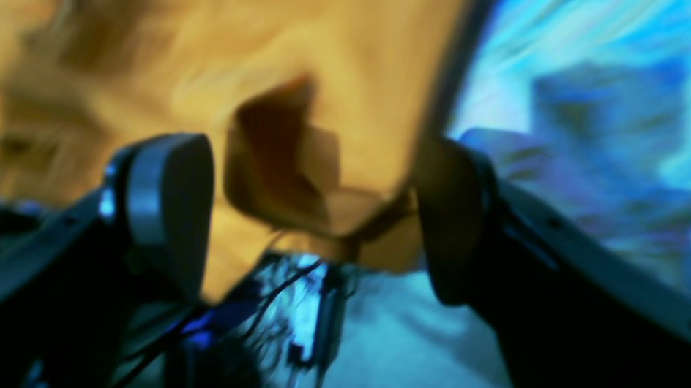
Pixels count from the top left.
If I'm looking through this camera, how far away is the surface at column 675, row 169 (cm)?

It's roughly 15.4 cm from the lens.

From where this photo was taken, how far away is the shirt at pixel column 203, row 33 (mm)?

I'd estimate 164 mm.

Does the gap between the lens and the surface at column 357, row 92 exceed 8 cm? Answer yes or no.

Yes

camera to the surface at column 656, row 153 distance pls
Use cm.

15.5 cm.

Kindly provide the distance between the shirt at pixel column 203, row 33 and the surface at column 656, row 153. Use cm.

It's about 18.0 cm.

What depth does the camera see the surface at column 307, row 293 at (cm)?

It's about 94.8 cm away.

